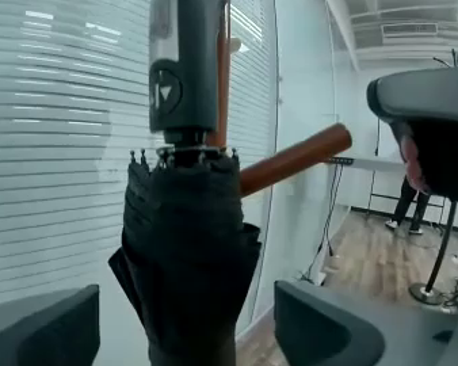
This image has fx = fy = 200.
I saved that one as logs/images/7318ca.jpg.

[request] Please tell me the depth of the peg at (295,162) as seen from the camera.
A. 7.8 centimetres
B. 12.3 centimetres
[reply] B
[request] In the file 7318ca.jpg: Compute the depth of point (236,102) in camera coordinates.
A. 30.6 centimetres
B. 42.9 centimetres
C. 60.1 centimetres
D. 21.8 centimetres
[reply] C
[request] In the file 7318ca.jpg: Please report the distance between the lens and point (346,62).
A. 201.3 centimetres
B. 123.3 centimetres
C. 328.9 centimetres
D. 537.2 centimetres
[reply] A
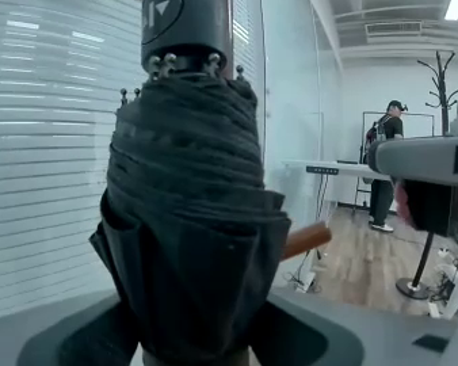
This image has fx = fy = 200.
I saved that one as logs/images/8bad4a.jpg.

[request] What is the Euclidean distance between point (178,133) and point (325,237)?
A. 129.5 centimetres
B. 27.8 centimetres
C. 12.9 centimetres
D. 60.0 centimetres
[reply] C
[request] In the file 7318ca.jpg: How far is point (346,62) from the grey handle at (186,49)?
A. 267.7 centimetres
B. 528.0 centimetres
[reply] A
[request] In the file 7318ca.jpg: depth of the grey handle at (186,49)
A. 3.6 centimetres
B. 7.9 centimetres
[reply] B
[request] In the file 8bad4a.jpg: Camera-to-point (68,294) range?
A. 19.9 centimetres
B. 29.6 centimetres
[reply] B
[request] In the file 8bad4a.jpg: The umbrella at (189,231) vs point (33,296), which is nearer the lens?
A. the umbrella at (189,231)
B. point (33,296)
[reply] A
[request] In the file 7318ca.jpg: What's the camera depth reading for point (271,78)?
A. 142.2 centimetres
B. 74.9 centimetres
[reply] B
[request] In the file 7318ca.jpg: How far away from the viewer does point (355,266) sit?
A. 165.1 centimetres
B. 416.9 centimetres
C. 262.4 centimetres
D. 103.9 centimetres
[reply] A
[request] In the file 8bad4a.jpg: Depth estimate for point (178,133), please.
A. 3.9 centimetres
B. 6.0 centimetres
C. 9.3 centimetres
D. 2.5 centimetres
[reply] B
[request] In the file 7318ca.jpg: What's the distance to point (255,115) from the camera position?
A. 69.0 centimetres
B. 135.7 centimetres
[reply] A
